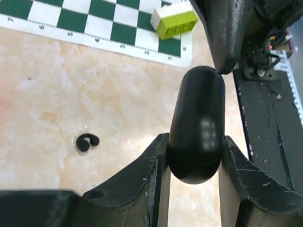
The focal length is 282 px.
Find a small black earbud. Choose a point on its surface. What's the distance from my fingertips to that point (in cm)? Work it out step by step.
Where the fingertips would meet: at (193, 143), depth ≈ 14.9 cm
Small black earbud: at (86, 141), depth ≈ 34.2 cm
Forward = object depth - fingertip depth = 34.2 - 14.9 = 19.3 cm
Right of the fingertips ≈ -13.0 cm
Down from the fingertips ≈ 2.3 cm
Distance = √(forward² + right² + down²) = √(19.3² + (-13.0)² + 2.3²) = 23.4 cm
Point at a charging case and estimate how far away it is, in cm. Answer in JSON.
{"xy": [195, 126], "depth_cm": 11.5}
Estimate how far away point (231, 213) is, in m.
0.088
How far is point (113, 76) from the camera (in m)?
0.397
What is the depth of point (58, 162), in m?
0.326
